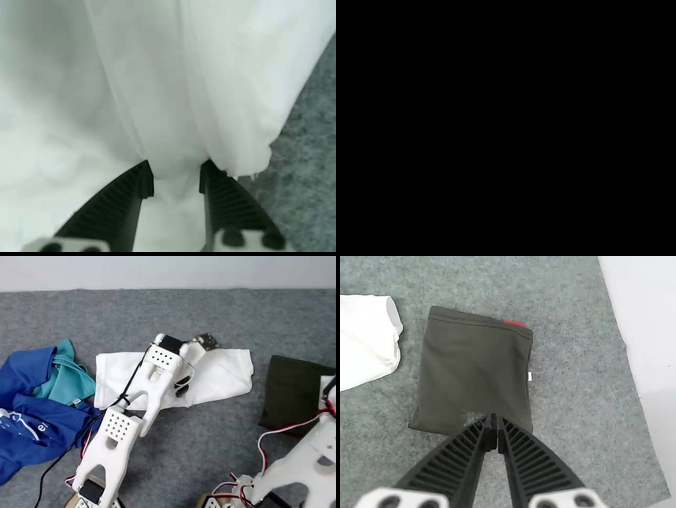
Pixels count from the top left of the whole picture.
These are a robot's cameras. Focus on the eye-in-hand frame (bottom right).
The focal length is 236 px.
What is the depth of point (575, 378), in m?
0.424
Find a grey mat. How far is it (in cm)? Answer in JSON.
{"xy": [576, 387], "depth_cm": 42.1}
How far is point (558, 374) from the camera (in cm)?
41.3
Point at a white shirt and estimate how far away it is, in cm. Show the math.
Position in the image: (366, 340)
Edge pixels: (371, 295), (371, 380)
Apparent size = 380 − 295 = 85 px
Physical size ≈ 11.9 cm
Depth = focal length × physical size / apparent size = 236 × 11.9 / 85 = 33.0 cm
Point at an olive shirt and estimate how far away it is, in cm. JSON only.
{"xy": [476, 377], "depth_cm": 31.2}
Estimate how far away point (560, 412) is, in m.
0.398
